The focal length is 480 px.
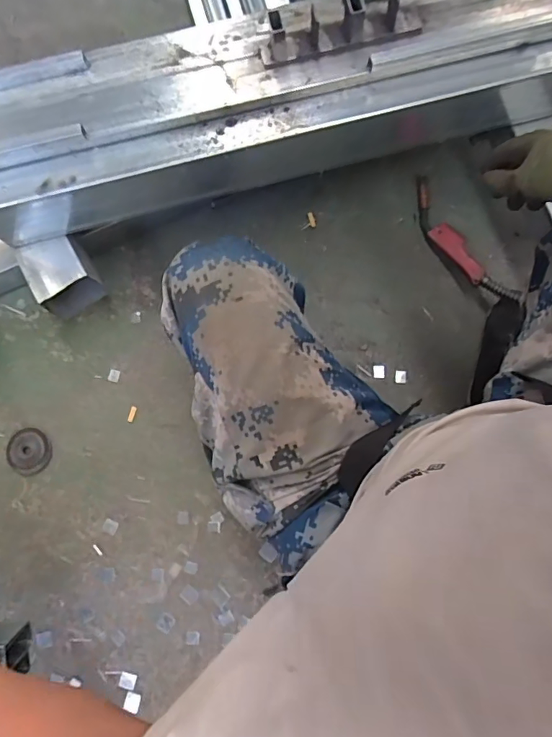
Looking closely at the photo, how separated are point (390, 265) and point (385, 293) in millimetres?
62

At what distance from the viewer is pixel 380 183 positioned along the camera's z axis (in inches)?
38.48

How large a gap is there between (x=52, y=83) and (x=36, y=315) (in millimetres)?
448

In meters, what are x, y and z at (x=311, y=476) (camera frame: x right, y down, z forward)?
(0.037, 0.113, 0.505)

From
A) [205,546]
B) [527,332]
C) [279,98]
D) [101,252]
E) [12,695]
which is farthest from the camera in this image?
[101,252]

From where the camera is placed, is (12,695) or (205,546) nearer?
(12,695)

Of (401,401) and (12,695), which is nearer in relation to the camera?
(12,695)

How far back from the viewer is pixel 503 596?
6.68 inches

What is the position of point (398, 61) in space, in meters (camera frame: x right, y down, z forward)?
(0.181, -0.452, 0.703)

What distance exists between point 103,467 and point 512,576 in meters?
0.88

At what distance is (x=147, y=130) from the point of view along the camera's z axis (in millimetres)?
726

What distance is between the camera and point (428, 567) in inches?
8.29

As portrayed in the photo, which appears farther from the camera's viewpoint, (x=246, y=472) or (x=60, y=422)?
(x=60, y=422)

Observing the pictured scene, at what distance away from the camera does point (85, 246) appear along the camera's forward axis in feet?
3.16

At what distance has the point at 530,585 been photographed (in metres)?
0.17

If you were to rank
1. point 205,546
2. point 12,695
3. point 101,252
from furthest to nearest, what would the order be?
point 101,252 > point 205,546 > point 12,695

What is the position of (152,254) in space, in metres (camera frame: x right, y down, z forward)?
(-0.260, -0.239, 1.006)

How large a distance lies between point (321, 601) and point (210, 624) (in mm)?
752

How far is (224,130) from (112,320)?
444 millimetres

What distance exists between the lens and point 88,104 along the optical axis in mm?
722

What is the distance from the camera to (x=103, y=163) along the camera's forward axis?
736mm

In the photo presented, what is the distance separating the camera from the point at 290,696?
186 mm
